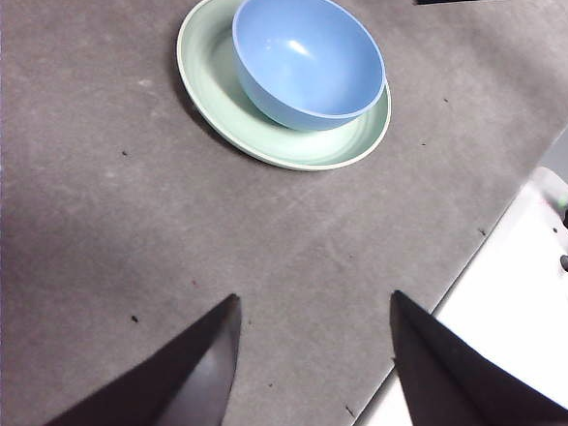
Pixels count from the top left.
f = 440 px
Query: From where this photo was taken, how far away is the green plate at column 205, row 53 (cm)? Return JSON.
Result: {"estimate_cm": 38.7}
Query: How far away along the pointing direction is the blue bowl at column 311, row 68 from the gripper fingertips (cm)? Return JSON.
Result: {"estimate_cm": 34.7}
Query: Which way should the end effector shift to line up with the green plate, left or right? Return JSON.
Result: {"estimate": "left"}
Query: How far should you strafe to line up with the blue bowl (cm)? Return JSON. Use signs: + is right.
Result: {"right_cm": -0.7}
